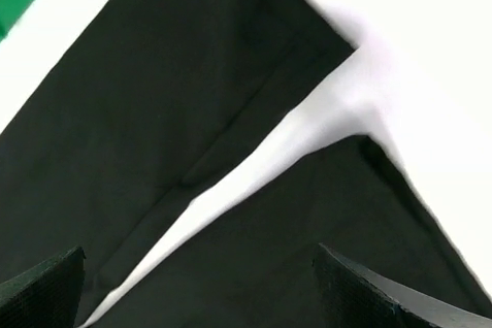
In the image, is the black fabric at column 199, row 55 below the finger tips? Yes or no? No.
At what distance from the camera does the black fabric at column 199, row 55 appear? About 267 millimeters.
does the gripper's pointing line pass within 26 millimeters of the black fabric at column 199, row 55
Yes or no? Yes.
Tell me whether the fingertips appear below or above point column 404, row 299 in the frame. Above.
